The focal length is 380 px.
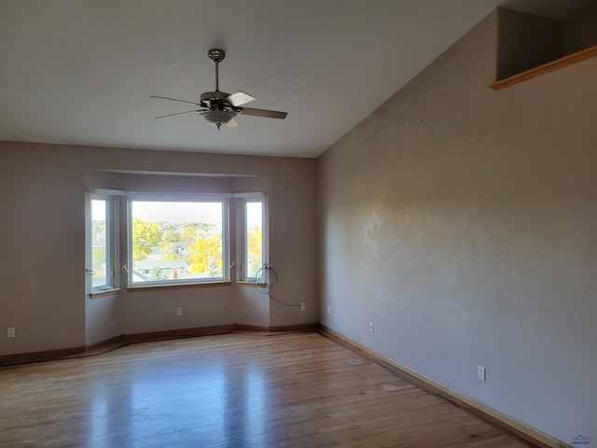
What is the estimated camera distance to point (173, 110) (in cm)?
393

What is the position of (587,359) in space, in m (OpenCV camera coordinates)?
(1.78, 0.84, 2.32)

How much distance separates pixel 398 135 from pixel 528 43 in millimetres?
1348

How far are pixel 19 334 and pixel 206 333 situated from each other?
2221 millimetres

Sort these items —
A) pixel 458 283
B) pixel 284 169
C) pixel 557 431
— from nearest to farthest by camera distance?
pixel 557 431
pixel 458 283
pixel 284 169

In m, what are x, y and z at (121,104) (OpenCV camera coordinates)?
(-1.74, -1.18, 3.71)

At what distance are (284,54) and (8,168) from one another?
11.4ft

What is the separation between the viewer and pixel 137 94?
3.56 metres

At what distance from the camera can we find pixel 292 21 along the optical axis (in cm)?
282

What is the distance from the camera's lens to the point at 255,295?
18.4 feet

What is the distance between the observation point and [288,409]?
312 centimetres

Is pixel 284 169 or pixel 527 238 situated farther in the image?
pixel 284 169

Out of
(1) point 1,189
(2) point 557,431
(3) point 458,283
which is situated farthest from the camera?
(1) point 1,189

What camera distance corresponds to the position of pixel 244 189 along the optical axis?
5.66m

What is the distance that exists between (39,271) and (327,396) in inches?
142

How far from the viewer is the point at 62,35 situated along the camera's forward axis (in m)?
2.71

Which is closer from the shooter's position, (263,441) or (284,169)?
(263,441)

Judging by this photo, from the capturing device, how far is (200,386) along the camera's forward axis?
141 inches

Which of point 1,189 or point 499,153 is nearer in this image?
point 499,153

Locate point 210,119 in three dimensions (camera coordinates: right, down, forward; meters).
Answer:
(-0.65, -0.77, 2.79)

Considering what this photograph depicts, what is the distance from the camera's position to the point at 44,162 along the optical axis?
14.6 feet

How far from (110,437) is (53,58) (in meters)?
2.91

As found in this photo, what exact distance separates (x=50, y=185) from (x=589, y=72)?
5.22m
